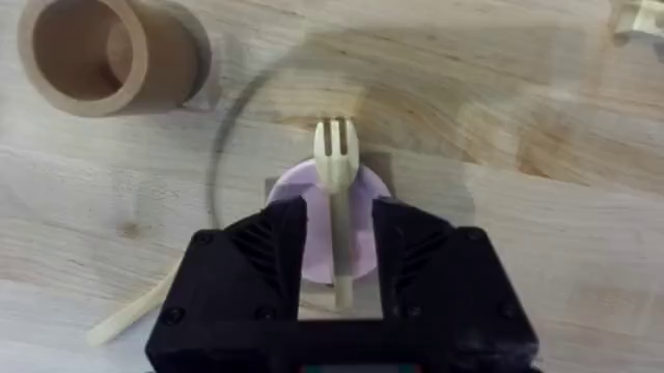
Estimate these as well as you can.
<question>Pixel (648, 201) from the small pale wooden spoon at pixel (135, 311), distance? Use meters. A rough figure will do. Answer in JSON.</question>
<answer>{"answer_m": 0.33}</answer>
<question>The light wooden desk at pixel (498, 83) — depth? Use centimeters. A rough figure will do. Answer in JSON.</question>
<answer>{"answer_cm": 22}</answer>
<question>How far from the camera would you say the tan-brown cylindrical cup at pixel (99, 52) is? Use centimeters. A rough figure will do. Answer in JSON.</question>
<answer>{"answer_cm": 20}</answer>
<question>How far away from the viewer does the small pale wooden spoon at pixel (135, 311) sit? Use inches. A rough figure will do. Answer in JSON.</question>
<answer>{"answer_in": 10}</answer>
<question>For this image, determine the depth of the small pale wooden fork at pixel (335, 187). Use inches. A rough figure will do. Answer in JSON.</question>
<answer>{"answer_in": 8}</answer>
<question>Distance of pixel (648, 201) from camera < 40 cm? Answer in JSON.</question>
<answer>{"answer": true}</answer>
